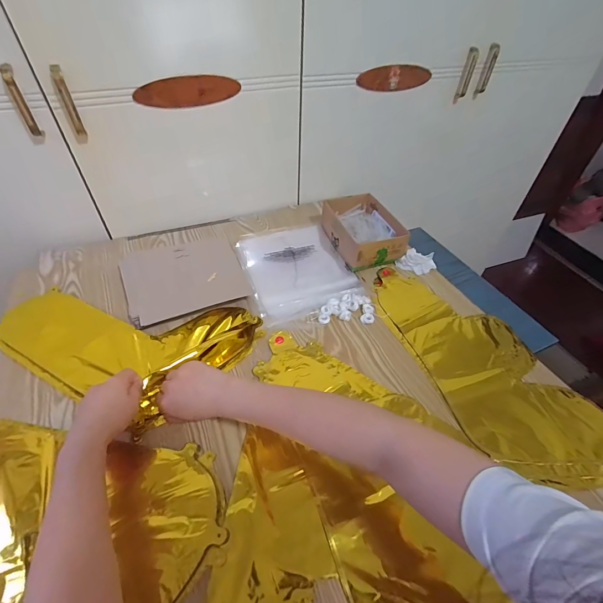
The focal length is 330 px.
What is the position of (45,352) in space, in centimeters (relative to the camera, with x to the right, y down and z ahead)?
(-40.8, 8.1, 52.2)

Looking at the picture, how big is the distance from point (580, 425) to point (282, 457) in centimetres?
44.5

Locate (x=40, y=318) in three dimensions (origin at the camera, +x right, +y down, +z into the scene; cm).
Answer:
(-44.8, 3.0, 56.2)

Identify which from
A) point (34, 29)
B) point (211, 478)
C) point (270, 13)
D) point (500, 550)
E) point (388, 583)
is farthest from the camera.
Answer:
point (270, 13)

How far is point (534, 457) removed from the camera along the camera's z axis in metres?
0.453

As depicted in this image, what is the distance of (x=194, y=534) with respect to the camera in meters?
0.360

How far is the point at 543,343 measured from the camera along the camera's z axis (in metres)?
0.712

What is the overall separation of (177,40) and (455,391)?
2.530ft

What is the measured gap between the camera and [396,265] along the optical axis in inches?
28.75

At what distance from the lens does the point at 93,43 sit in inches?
21.57

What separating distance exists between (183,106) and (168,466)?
2.053 ft

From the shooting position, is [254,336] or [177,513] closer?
[177,513]

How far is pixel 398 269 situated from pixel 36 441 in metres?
0.678

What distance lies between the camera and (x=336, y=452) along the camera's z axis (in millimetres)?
340

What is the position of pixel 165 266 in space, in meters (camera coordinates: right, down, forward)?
(-0.270, -0.068, 0.649)

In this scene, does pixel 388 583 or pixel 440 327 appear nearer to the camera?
pixel 388 583

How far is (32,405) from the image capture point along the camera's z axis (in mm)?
466

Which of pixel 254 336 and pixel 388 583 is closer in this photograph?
pixel 388 583

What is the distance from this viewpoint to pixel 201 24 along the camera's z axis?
23.00 inches

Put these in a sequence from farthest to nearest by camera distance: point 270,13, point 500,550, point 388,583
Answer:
point 270,13
point 388,583
point 500,550

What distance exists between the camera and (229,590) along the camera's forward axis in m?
0.340

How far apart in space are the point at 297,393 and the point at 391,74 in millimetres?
773

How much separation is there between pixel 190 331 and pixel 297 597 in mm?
389
